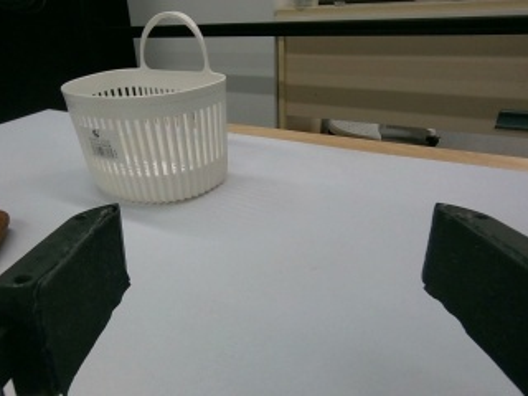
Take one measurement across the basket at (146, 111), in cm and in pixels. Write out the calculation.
Real span ≈ 14.6 cm
Edges: (82, 152), (225, 81)
Apparent span = √((225 - 82)² + (152 - 81)²) = 160 px
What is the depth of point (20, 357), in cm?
6.2
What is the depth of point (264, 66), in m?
1.488
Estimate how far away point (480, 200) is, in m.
0.304
